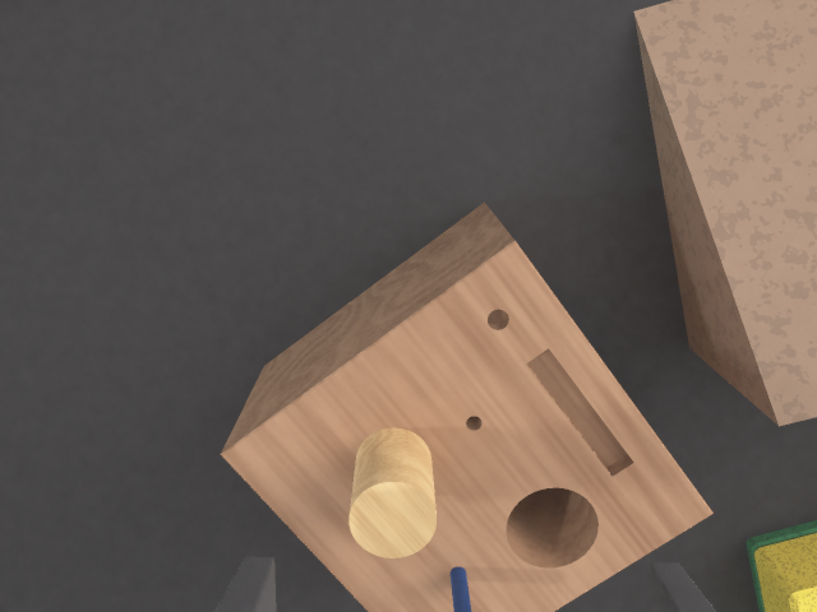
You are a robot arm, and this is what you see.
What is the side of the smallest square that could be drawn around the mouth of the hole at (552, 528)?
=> 3 cm
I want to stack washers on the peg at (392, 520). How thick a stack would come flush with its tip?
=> 3 cm
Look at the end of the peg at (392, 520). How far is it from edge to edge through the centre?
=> 2 cm
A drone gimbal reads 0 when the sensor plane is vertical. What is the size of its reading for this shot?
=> 73 degrees
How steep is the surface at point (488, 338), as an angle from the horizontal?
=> 0 degrees
